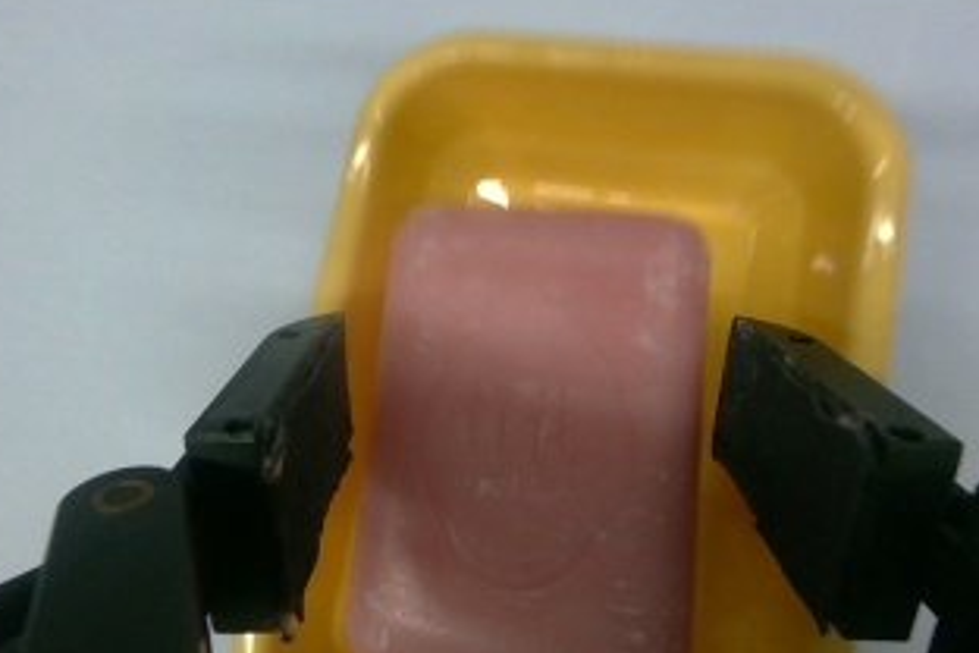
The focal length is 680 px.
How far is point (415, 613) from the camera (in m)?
0.085
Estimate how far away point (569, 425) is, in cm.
8.5
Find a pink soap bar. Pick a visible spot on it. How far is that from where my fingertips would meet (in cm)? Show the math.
Where the fingertips would meet: pixel (519, 387), depth ~ 11.2 cm
Pink soap bar: pixel (519, 594), depth ~ 8.3 cm
Forward = object depth - fingertip depth = 8.3 - 11.2 = -2.9 cm
Right of the fingertips ~ -0.2 cm
Down from the fingertips ~ 2.3 cm
Total distance = sqrt(forward**2 + right**2 + down**2) = sqrt((-2.9)**2 + (-0.2)**2 + 2.3**2) = 3.7 cm
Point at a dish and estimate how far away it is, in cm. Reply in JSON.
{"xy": [742, 142], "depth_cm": 12.2}
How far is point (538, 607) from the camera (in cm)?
8.2
